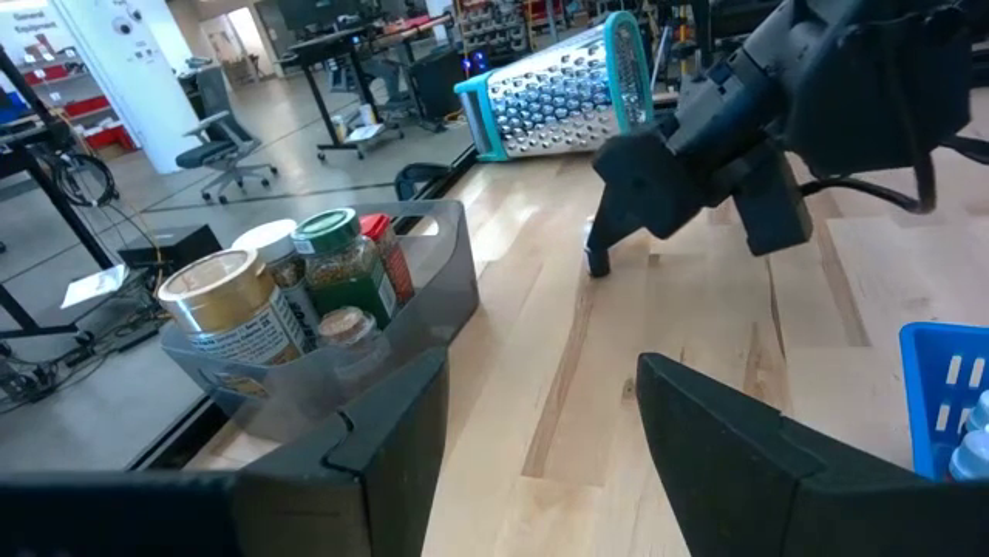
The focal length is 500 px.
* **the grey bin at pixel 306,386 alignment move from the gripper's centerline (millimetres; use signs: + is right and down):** -116, +91
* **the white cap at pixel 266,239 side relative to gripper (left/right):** left
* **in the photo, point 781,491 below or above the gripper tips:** below
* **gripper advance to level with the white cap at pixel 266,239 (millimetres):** 223
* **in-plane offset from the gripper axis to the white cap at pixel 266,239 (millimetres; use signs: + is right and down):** -165, +30
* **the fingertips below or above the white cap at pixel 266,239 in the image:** below
